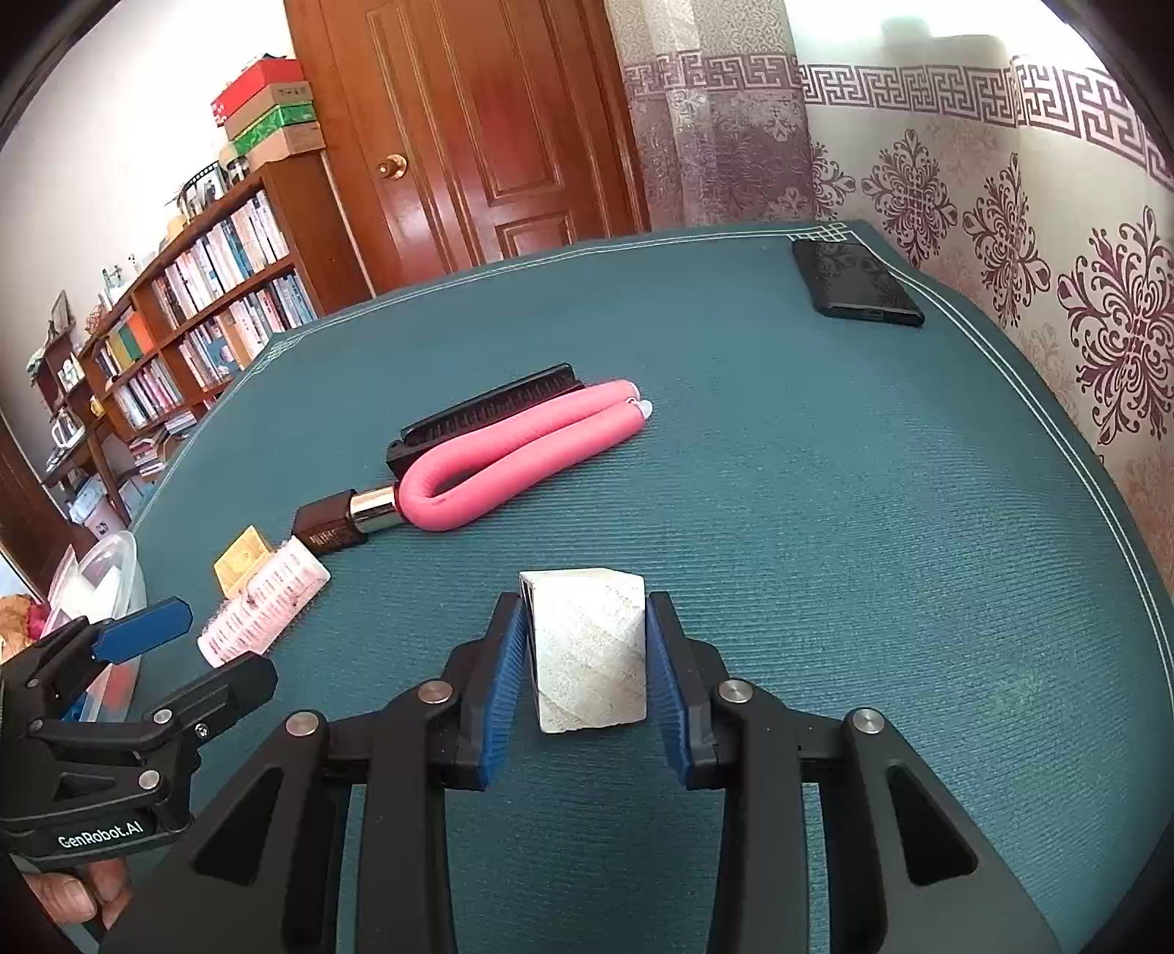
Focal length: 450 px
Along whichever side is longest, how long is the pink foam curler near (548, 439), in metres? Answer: I'd guess 0.116 m.
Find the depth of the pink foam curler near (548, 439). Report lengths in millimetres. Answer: Depth: 183 mm.
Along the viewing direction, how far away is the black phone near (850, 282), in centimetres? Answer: About 25.6 cm from the camera.
